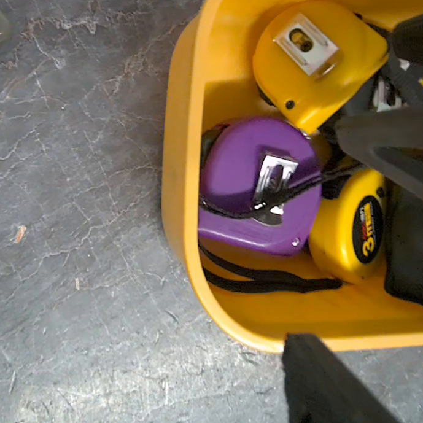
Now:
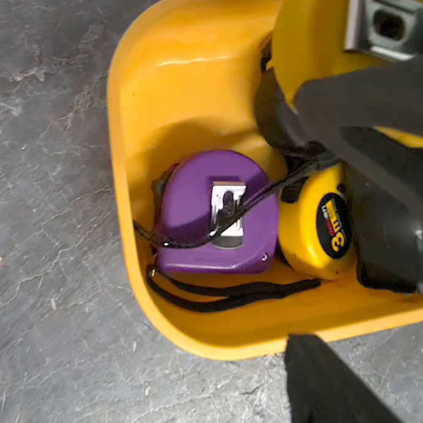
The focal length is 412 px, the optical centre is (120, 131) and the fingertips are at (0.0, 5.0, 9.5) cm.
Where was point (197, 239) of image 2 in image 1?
[239, 210]
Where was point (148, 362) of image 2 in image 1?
[168, 354]
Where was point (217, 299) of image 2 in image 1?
[243, 279]
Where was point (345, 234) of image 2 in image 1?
[376, 240]
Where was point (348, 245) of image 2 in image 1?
[376, 251]
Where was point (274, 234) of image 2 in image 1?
[309, 225]
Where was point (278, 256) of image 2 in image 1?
[305, 249]
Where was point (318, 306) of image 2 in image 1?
[342, 309]
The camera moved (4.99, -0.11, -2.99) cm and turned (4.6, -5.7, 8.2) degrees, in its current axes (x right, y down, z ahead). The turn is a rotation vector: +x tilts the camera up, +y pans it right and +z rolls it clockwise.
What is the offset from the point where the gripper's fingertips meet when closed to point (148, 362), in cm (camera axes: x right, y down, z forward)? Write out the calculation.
Match in image 1: (168, 354)
Lens distortion: small
Corrected for the turn = (168, 354) rotated by (-4.6, 5.7, -8.2) degrees = (250, 391)
Shift in x = 250 - 148 = 102 px
Pixels from centre = 250 - 120 = 130 px
Depth = (focal length * move right - pixels from centre * move ahead) / shift = (412 * 4.99 - 130 * (-2.99)) / 102 = (2055.88 - (-388.7)) / 102 = 2444.58 / 102 = 24.0 cm
Right of the camera: about 1.6 cm
Down from the camera: about 12.6 cm
Offset = (right, down, depth) - fingertips = (1.6, 12.6, 24.0) - (0.0, 5.0, 9.5) = (1.6, 7.6, 14.5) cm
Between the fingers? no
